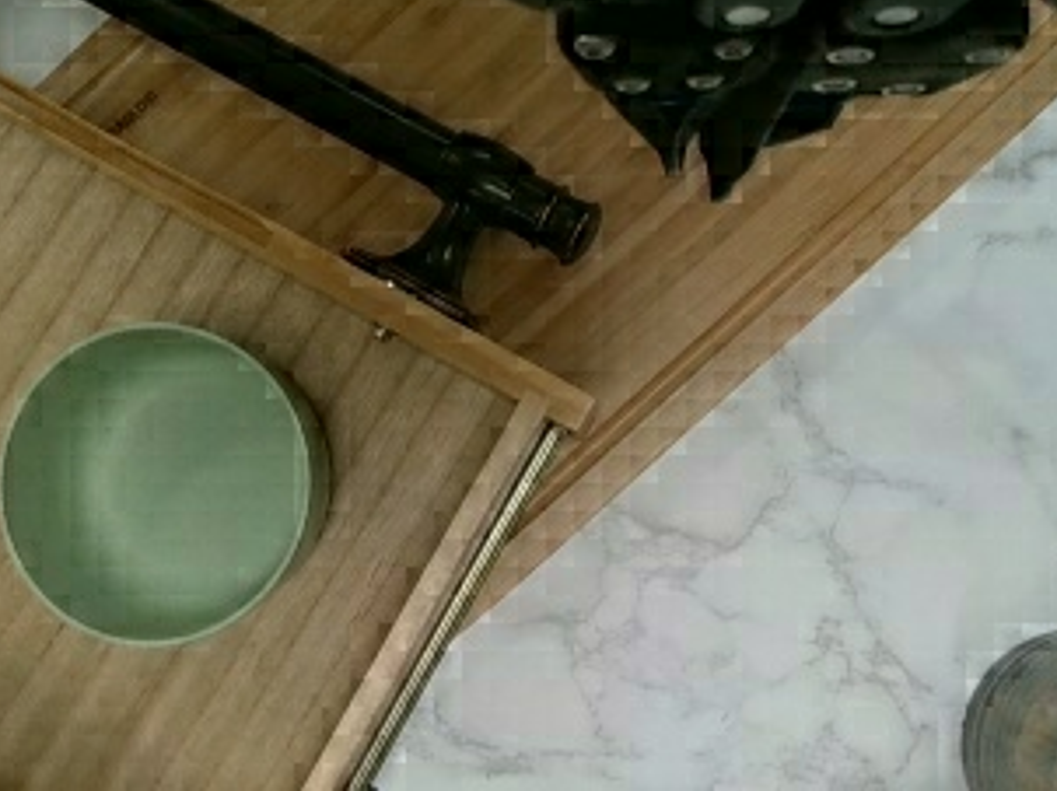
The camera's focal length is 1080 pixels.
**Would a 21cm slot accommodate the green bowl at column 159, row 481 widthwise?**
yes

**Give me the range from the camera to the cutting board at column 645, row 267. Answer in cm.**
That's 44.0cm.

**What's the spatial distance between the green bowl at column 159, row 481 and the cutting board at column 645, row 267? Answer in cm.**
Around 21.3cm, point to point.

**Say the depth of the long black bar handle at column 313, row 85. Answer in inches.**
15.0in from the camera.

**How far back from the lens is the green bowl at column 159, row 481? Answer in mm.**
About 430mm.

